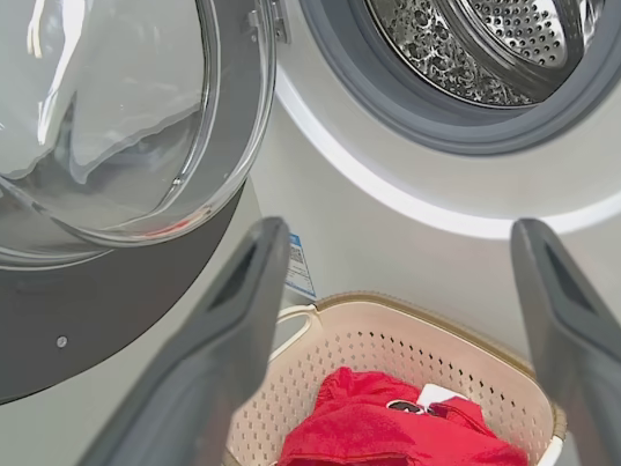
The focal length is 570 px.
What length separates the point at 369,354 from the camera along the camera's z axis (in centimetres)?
61.8

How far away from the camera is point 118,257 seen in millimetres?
421

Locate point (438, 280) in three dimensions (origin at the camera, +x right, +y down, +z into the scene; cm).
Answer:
(13.2, 4.9, 57.7)

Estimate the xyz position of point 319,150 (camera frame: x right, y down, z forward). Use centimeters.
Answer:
(0.9, -8.5, 58.8)

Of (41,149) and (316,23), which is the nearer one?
(41,149)

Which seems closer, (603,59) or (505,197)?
(603,59)

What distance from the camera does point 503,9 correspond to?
2.137ft

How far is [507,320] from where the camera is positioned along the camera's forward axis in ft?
1.771

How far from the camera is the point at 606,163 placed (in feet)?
1.354

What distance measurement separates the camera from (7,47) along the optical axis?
0.339m

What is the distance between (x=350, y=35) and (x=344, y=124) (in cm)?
8.9

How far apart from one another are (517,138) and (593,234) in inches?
3.90

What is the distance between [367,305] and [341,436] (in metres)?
0.134

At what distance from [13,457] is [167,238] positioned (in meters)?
0.454

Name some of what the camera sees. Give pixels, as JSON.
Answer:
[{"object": "blue sticker", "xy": [298, 266]}]

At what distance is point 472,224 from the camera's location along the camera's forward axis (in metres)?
0.515

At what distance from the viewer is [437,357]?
557 mm

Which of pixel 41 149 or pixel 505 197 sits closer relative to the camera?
pixel 41 149
